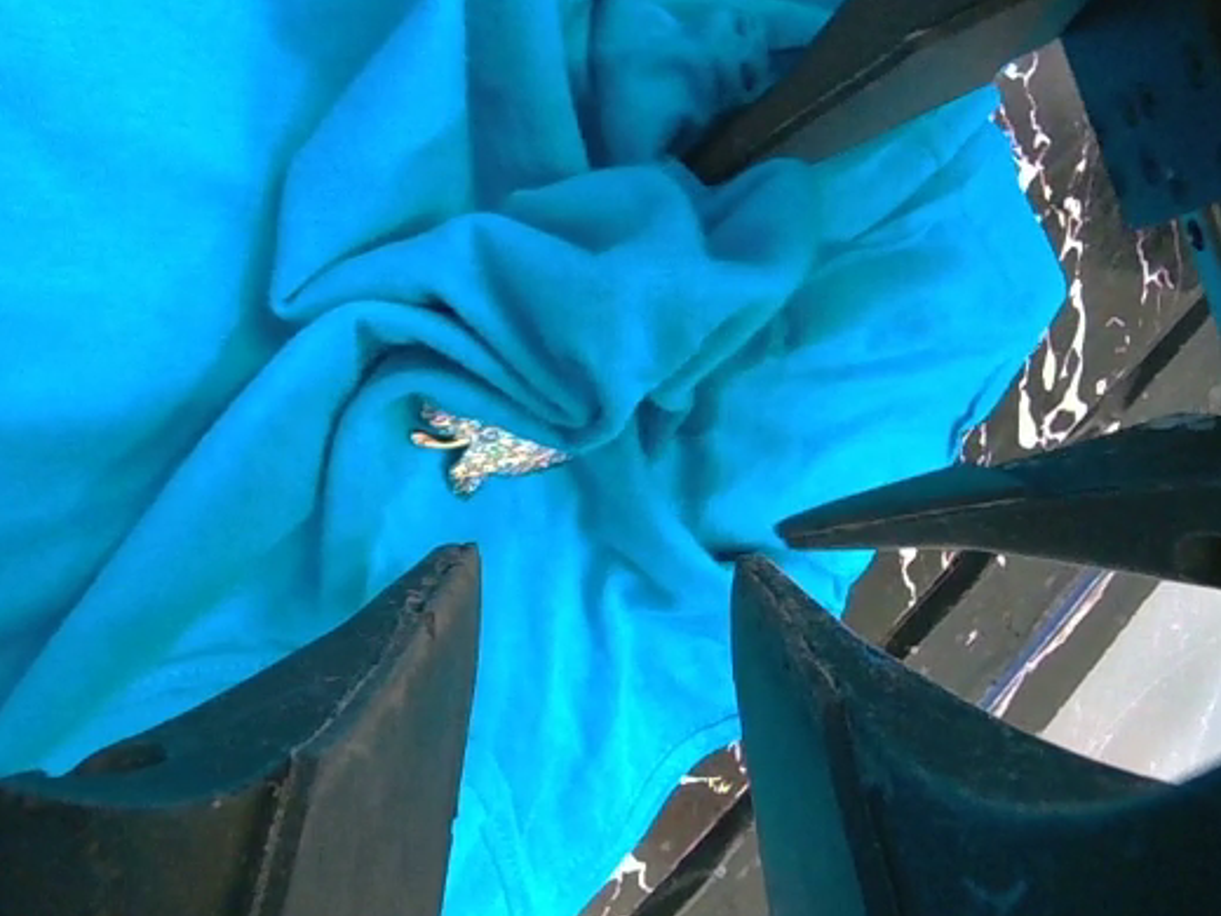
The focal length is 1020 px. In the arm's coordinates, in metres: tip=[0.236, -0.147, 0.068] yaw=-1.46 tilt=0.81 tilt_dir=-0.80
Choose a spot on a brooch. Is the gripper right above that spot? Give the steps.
Brooch: at (491, 452)
Where the gripper would land: (432, 464)
Gap right in the picture ~ 0.011 m
Gap up in the picture ~ 0.000 m
Picture right, in the arm's axes = (cos(yaw), sin(yaw)) = (cos(-1.46), sin(-1.46)) = (0.111, -0.994)
Picture up, in the arm's axes = (-sin(yaw), cos(yaw)) = (0.994, 0.111)
Move = gap right * picture right + gap up * picture up = 0.011 * (0.111, -0.994) + 0.000 * (0.994, 0.111) = (0.001, -0.011) m
New position = tip + move = (0.236, -0.147) + (0.001, -0.011) = (0.237, -0.158) m
Distance to move = sqrt(0.001**2 + (-0.011)**2) = 0.011 m
Lined up (within 0.02 m)? 0.011 < 0.02, so yes
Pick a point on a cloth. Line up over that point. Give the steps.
Cloth: at (160, 174)
Where the gripper would land: (432, 464)
Gap right in the picture ~ -0.038 m
Gap up in the picture ~ 0.055 m
Picture right, in the arm's axes = (cos(yaw), sin(yaw)) = (cos(-1.46), sin(-1.46)) = (0.111, -0.994)
Picture up, in the arm's axes = (-sin(yaw), cos(yaw)) = (0.994, 0.111)
Move = gap right * picture right + gap up * picture up = -0.038 * (0.111, -0.994) + 0.055 * (0.994, 0.111) = (0.050, 0.044) m
New position = tip + move = (0.236, -0.147) + (0.050, 0.044) = (0.286, -0.103) m
Distance to move = sqrt(0.050**2 + 0.044**2) = 0.067 m
Lined up before the move (within 0.02 m)? 0.067 >= 0.02, so no
